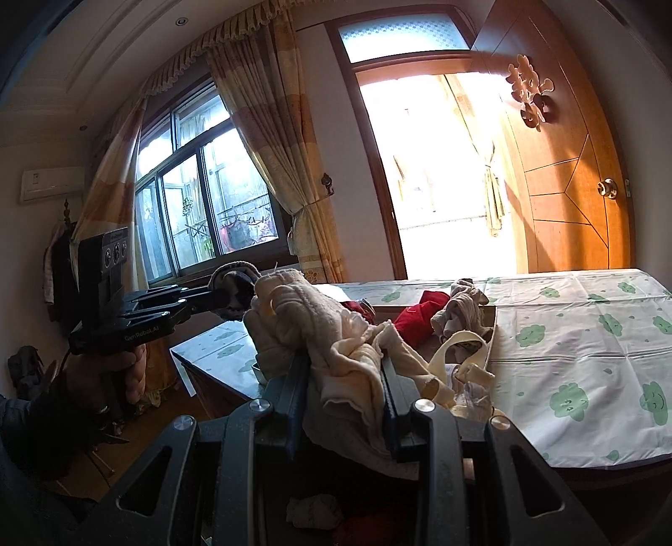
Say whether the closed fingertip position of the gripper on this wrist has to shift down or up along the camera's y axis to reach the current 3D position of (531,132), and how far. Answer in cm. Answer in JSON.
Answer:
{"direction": "up", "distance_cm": 70.6}

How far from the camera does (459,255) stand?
250.7 cm

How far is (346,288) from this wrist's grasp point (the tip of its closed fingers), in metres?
0.689

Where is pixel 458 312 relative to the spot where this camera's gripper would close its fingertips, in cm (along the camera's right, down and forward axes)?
(13.7, -1.6, 14.8)

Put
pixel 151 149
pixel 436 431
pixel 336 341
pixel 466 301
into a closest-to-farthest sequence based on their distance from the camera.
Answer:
1. pixel 436 431
2. pixel 336 341
3. pixel 466 301
4. pixel 151 149

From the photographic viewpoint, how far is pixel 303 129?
1.190 m

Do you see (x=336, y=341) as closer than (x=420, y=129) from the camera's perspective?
Yes

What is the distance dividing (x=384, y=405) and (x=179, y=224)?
7.599ft

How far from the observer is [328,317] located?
10.9 centimetres

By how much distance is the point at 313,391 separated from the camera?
0.100 m

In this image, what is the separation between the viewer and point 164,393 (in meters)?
1.710

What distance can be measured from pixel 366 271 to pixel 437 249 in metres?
1.463

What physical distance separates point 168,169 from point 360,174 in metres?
1.721

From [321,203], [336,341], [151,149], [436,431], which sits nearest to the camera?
[436,431]

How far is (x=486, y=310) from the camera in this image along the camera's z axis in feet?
1.133

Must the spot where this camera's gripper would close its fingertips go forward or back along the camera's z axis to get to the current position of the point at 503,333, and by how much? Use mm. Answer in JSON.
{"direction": "forward", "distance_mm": 204}

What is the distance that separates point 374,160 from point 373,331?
4.593 ft

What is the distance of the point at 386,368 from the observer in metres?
0.099

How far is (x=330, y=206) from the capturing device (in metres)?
1.351

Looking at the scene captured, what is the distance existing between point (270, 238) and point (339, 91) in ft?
3.321

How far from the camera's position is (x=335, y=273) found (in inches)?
54.70

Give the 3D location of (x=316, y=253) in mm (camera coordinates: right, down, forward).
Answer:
(-112, -211, 1347)

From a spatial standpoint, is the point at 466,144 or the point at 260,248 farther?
the point at 466,144

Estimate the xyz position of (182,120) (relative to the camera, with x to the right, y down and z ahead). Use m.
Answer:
(-1.404, -1.564, 1.633)

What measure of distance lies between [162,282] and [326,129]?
74.43 inches

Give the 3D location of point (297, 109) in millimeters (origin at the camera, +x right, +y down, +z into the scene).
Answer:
(-223, -1014, 1150)
